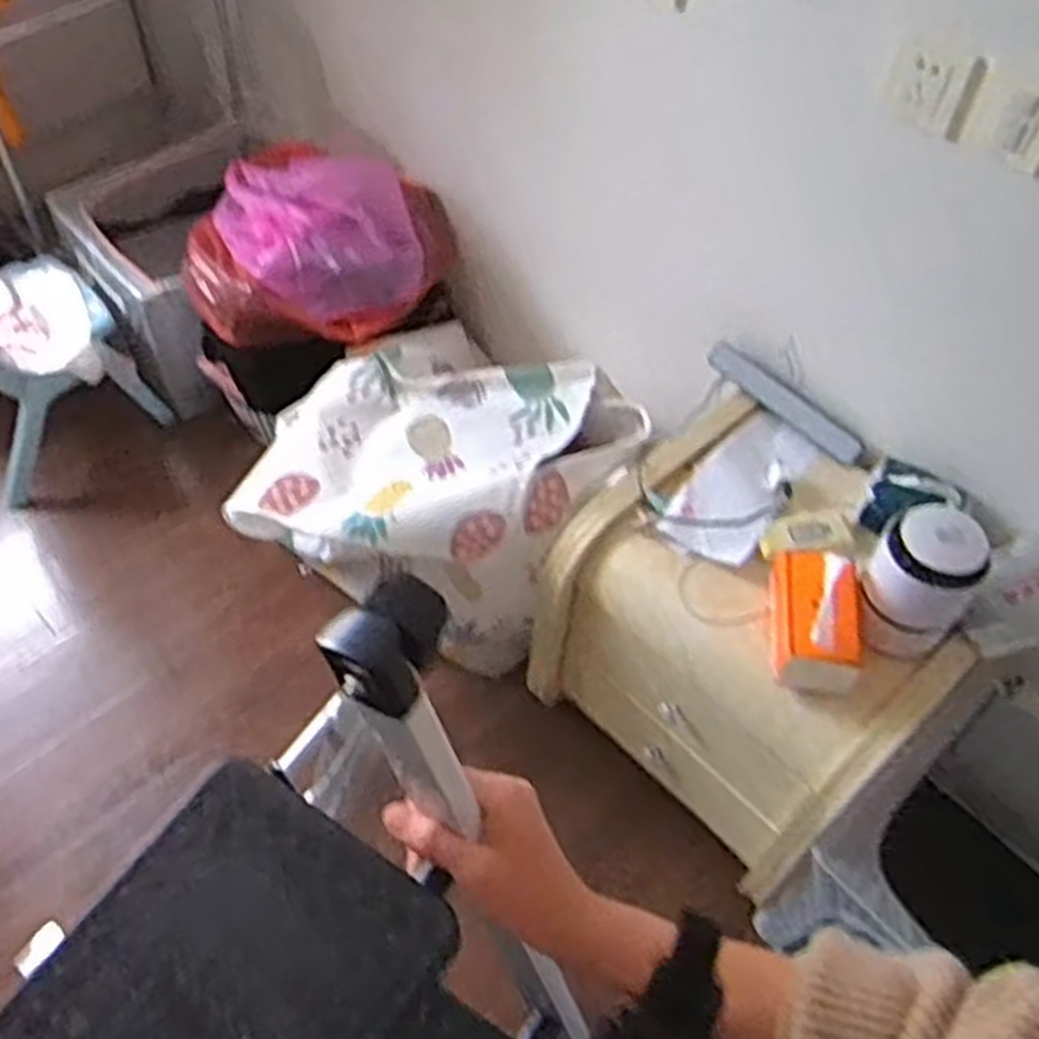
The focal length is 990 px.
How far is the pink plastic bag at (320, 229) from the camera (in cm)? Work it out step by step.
Opposite edges: (220, 238), (423, 238)
Real span ≈ 37.4 cm
Span in pixels = 423 - 220 = 203 px
Depth = focal length × real span / span in pixels = 990 × 37.4 / 203 = 182.4 cm
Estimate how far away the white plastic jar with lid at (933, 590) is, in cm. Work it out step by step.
Opposite edges: (926, 502), (926, 654)
Real span ≈ 18.1 cm
Span in pixels = 654 - 502 = 152 px
Depth = focal length × real span / span in pixels = 990 × 18.1 / 152 = 117.9 cm
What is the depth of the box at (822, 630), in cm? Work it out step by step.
Opposite edges: (815, 550), (819, 694)
Real span ≈ 17.5 cm
Span in pixels = √((819 - 815)² + (694 - 550)²) = 144 px
Depth = focal length × real span / span in pixels = 990 × 17.5 / 144 = 120.3 cm
